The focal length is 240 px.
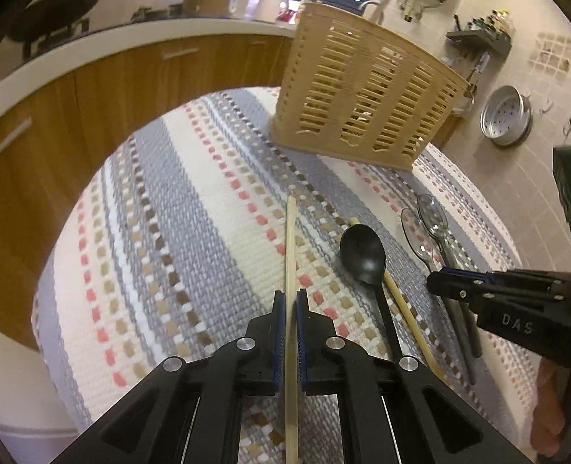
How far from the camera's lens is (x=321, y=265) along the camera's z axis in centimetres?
15.5

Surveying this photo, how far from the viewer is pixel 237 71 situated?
0.75 meters

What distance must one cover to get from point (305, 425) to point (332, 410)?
18mm

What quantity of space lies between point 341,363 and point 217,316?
0.249 feet

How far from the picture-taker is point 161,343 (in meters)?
0.10

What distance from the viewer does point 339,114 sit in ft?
0.65

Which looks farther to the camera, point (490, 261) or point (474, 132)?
point (474, 132)

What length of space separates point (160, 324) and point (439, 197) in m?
0.32

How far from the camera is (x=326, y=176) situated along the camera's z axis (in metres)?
0.21

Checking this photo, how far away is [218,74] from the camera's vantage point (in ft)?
2.13

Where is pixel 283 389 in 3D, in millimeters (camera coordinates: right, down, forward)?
(-1, 81, 102)

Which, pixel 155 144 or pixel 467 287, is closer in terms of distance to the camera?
pixel 467 287

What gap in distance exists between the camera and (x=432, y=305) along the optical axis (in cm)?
15.6

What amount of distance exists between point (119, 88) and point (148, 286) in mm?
465

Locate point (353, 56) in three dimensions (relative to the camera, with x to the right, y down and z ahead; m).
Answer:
(0.054, -0.145, 0.148)

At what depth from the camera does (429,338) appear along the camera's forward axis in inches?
5.45

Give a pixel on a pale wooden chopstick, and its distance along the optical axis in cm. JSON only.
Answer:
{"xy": [291, 255], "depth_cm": 15.2}

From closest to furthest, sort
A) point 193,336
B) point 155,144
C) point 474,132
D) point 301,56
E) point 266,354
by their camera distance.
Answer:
1. point 266,354
2. point 193,336
3. point 301,56
4. point 155,144
5. point 474,132
